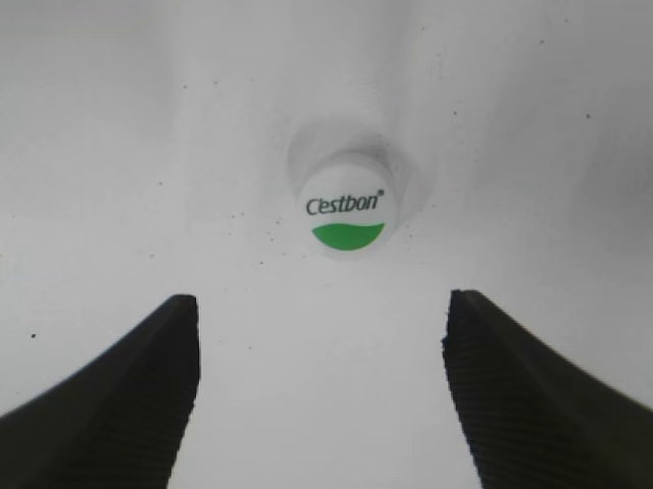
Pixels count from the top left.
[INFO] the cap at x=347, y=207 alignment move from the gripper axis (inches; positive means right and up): [0.3, 0.9]
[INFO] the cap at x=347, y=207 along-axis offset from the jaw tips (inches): 0.8
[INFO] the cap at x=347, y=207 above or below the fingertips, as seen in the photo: above
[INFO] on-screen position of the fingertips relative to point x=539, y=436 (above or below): above
